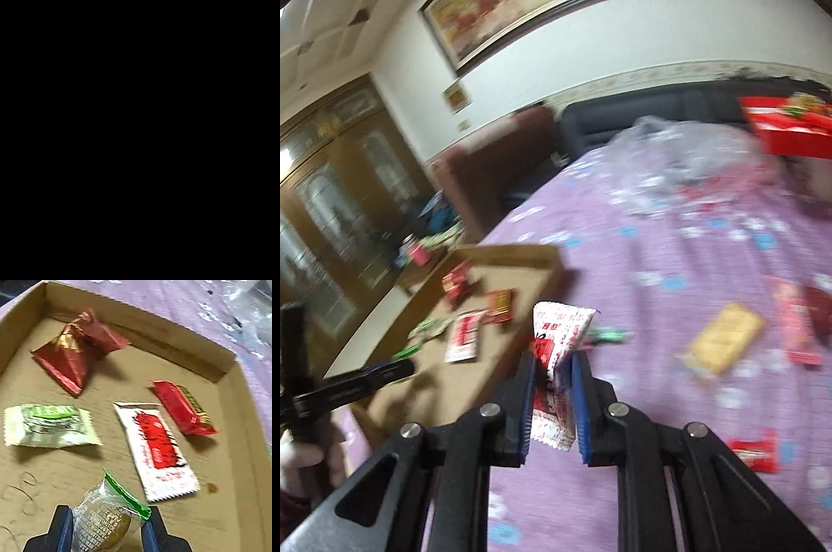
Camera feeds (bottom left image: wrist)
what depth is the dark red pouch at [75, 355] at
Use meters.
The camera is 0.193 meters from the dark red pouch at [75, 355].
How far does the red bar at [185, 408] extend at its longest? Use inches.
Probably 2.2 inches.
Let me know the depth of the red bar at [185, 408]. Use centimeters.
That's 20.8 centimeters.
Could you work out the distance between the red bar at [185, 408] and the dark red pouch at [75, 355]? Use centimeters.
9.1 centimeters
